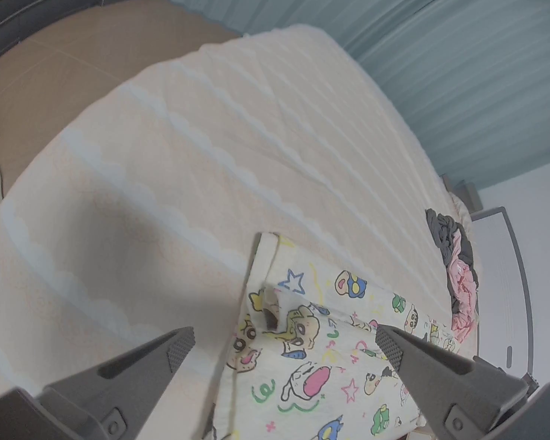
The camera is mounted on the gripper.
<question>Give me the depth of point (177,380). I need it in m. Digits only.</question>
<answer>0.092</answer>
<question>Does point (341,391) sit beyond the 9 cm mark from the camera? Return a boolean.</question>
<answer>True</answer>
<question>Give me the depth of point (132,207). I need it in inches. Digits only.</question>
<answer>4.7</answer>
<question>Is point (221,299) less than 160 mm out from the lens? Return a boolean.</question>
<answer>True</answer>
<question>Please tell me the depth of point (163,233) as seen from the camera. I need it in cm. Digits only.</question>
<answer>12.5</answer>
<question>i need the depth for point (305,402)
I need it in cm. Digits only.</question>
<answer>11.2</answer>
